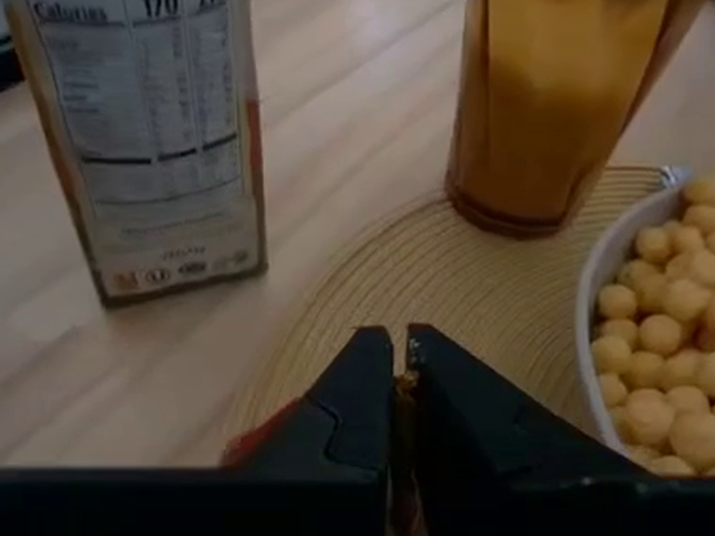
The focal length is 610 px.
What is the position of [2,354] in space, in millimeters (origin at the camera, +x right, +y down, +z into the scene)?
(-123, 30, 209)

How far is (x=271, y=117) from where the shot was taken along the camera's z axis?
31.8cm

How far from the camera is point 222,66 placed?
16.5 cm

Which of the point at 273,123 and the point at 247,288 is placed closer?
the point at 247,288

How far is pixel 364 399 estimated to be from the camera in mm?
76

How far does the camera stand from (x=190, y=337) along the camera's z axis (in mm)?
220

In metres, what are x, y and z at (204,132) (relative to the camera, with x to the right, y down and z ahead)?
(-0.045, -0.040, 0.177)

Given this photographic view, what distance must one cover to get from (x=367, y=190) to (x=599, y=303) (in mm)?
136

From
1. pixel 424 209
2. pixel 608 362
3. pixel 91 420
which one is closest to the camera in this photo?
pixel 608 362

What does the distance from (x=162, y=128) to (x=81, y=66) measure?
2.7 cm

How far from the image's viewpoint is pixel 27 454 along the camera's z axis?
18.6 centimetres

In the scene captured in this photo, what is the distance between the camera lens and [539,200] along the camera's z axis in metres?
0.252

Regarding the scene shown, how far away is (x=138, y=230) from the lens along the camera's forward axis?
197mm

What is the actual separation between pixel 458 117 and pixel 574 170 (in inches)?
2.06

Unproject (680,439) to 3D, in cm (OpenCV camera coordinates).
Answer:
(6.9, 3.7, 13.2)

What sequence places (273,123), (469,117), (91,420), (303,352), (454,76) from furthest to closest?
(454,76) → (273,123) → (469,117) → (303,352) → (91,420)

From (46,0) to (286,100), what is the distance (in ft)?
0.662

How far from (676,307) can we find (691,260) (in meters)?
0.019

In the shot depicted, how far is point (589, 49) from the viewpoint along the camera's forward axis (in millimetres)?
197

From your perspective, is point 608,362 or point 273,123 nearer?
point 608,362

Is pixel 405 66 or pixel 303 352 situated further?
pixel 405 66

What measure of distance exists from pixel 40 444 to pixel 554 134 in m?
0.204

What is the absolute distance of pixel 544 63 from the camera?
0.673 feet
